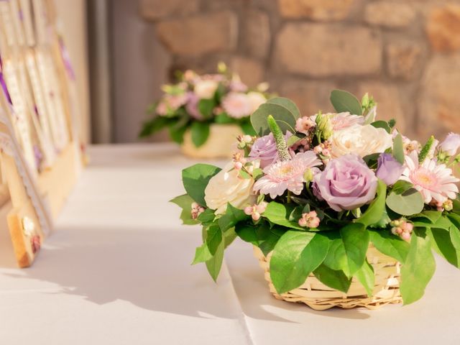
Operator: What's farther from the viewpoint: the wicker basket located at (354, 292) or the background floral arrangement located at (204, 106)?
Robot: The background floral arrangement
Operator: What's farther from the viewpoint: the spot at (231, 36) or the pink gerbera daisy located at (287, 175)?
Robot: The spot at (231, 36)
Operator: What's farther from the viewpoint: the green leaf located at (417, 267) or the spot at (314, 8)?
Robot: The spot at (314, 8)
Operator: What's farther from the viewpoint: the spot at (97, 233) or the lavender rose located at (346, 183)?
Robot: The spot at (97, 233)
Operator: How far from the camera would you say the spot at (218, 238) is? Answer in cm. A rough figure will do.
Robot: About 117 centimetres
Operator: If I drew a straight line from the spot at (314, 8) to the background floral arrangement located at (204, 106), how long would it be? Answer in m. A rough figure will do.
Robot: About 0.80 metres
